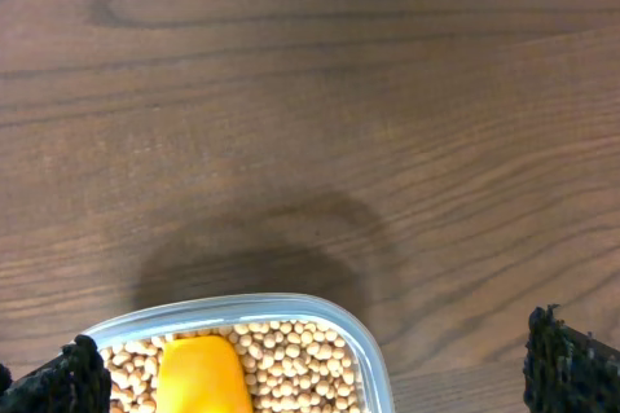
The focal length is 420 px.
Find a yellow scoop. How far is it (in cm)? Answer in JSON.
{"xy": [205, 405], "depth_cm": 17.8}
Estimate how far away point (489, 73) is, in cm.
25.7
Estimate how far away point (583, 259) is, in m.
0.25
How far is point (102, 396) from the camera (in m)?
0.10
